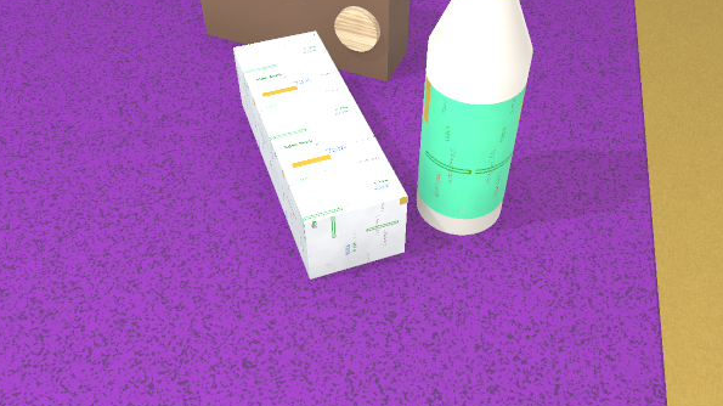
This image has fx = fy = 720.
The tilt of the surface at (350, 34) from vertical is 0°.
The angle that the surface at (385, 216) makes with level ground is 90°.
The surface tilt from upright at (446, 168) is 0°.
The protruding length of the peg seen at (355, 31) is 0.6 centimeters.
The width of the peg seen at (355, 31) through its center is 3.4 centimeters.
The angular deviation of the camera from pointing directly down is 43°.
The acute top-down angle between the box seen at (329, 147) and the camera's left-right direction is 70°.
